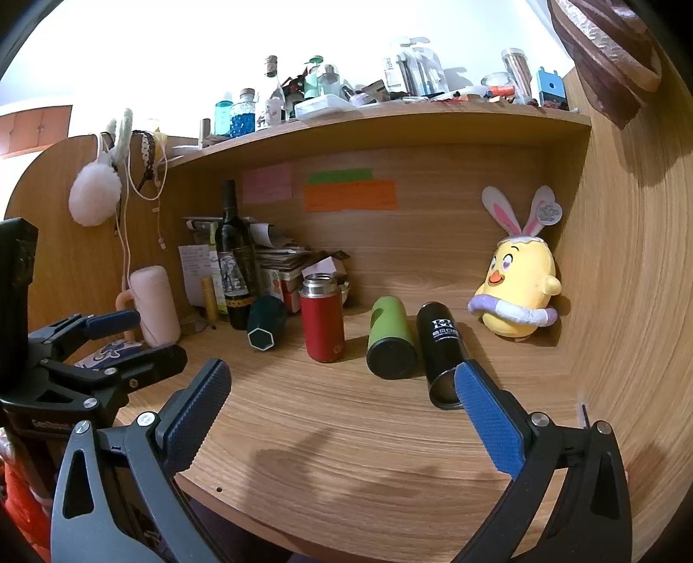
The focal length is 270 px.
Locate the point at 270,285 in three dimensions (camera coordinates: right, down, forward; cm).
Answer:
(-14.9, -0.3, 55.0)

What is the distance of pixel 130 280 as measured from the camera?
38.1 cm

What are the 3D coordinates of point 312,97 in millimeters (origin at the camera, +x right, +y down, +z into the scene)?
(-54, -363, 417)

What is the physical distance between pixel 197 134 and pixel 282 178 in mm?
290

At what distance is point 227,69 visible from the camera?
515mm

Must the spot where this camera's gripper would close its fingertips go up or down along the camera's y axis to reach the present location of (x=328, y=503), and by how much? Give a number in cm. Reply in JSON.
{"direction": "down", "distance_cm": 15.0}

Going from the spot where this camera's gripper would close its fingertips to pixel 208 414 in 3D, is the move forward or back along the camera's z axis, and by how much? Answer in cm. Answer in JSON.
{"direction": "back", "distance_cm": 4.6}

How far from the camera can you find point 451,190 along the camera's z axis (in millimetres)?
480

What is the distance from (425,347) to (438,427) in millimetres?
114

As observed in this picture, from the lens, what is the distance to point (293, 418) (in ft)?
0.937

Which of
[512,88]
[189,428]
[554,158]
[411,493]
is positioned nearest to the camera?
[189,428]

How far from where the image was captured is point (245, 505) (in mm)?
166

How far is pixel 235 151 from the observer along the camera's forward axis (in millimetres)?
403

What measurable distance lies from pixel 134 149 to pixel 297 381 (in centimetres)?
55.0

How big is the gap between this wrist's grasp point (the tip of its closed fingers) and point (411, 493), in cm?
16.5

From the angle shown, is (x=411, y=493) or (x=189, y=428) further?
(x=411, y=493)

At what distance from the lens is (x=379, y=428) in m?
0.264

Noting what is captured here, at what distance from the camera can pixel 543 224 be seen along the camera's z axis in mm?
360

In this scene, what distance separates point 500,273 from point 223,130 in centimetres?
61.2

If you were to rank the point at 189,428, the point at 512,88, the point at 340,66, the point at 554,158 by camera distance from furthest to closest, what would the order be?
1. the point at 340,66
2. the point at 554,158
3. the point at 512,88
4. the point at 189,428

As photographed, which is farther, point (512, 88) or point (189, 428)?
point (512, 88)

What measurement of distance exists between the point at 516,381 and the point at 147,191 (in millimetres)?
745

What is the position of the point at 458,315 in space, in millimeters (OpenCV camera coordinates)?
(244, 59, 516)

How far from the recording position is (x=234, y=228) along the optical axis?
465 millimetres

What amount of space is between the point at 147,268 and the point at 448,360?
0.533m

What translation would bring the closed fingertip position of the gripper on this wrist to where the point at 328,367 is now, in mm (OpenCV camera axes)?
(-21, 83, 256)

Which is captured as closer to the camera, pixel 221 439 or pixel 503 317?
pixel 221 439
